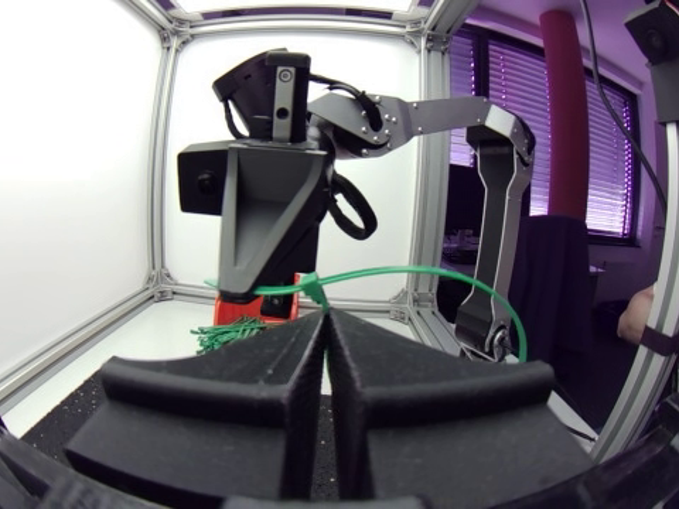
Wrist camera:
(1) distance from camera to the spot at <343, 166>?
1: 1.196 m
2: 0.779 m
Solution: 2
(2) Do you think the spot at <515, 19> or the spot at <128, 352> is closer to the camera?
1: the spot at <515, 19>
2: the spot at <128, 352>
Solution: 2
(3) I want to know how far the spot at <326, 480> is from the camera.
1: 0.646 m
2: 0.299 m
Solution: 2
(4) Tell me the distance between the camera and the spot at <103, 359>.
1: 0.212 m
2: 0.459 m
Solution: 2
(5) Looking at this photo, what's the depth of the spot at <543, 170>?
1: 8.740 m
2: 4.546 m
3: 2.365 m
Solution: 3
